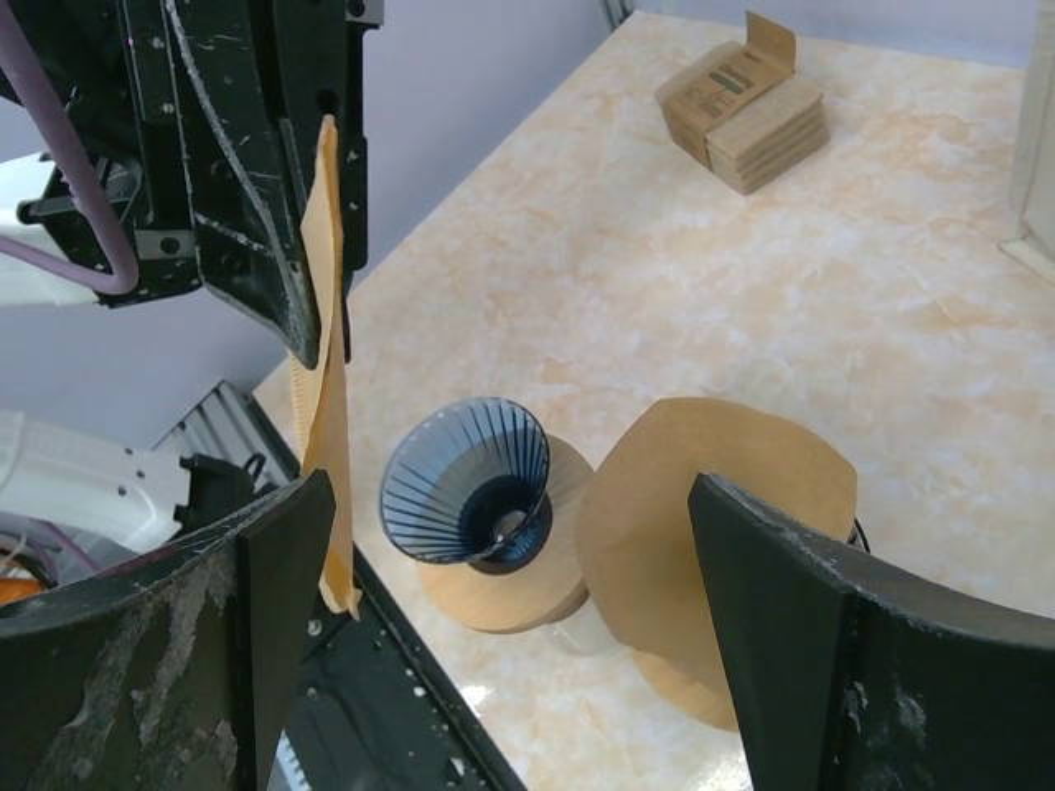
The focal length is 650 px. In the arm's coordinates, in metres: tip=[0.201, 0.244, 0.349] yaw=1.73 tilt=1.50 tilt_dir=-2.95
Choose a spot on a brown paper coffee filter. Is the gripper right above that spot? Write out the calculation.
Brown paper coffee filter: at (635, 544)
Going straight down, the gripper lands at: (636, 619)
Offset right in the image ≈ -0.001 m
Offset up in the image ≈ 0.034 m
Image right, in the arm's axes = (cos(yaw), sin(yaw)) = (cos(1.73), sin(1.73)) = (-0.159, 0.987)
Image up, in the arm's axes = (-sin(yaw), cos(yaw)) = (-0.987, -0.159)
Move = offset right × image right + offset up × image up = -0.001 × (-0.159, 0.987) + 0.034 × (-0.987, -0.159) = (-0.033, -0.006) m
New position = tip + move = (0.201, 0.244) + (-0.033, -0.006) = (0.168, 0.238) m
Distance to move = √((-0.033)² + (-0.006)²) = 0.034 m
Lined up (within 0.02 m)? 0.034 ≥ 0.02, so no
